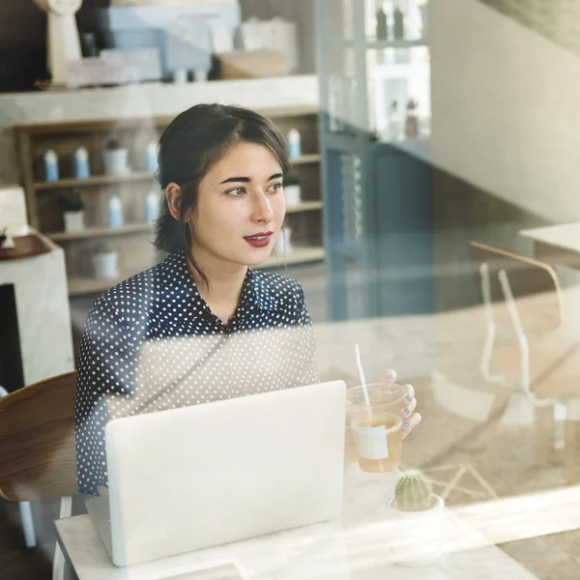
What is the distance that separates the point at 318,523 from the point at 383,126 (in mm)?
1695

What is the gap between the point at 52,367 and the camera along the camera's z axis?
178 centimetres

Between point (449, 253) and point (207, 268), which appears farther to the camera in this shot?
point (449, 253)

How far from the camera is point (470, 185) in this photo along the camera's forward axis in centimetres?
287

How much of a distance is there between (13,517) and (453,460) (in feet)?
4.97

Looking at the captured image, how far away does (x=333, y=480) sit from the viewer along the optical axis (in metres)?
1.25

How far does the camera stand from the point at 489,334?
2916mm

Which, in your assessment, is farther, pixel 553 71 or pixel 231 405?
pixel 553 71

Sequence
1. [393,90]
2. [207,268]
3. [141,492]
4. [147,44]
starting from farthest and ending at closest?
[393,90]
[147,44]
[207,268]
[141,492]

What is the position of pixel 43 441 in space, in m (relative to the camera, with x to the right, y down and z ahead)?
(-0.43, 0.27, 1.57)

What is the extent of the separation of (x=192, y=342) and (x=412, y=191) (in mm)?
1449

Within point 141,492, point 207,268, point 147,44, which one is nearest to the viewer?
point 141,492

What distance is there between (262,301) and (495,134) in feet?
4.85

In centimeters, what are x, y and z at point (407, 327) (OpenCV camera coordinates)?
(37, 12, 282)

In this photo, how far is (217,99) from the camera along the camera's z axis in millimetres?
1733

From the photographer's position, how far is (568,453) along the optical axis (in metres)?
3.00

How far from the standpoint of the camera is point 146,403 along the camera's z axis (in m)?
1.55

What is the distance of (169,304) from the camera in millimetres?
1539

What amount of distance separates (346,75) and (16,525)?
4.62 feet

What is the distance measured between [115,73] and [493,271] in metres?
1.38

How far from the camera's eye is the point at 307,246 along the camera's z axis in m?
2.05

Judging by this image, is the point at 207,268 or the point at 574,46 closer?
the point at 207,268

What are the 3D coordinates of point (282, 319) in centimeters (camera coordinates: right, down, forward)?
(-1, 5, 165)
